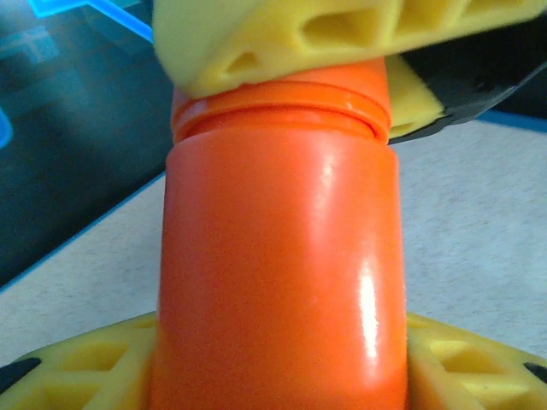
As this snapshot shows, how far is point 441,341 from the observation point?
66mm

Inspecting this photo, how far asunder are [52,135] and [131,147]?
11.1 centimetres

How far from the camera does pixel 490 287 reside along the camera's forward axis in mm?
328

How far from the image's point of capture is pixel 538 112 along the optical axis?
0.528 meters

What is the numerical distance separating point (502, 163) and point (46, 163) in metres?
0.610

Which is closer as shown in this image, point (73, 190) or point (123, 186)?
point (73, 190)

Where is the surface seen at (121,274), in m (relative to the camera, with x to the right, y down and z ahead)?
(-0.184, 0.085, 0.402)

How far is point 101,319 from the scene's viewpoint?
35.8cm

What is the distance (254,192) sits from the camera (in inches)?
2.11

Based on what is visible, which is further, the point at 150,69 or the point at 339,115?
the point at 150,69

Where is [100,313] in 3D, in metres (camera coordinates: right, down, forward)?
(-0.191, 0.121, 0.365)

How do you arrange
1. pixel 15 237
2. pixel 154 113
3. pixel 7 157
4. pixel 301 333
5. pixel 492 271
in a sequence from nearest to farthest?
pixel 301 333
pixel 492 271
pixel 7 157
pixel 15 237
pixel 154 113

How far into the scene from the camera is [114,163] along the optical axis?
0.498 meters

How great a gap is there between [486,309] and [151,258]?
370 mm

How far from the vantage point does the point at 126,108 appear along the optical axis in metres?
0.482

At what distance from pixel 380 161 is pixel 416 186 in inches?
16.68

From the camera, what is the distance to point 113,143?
485mm
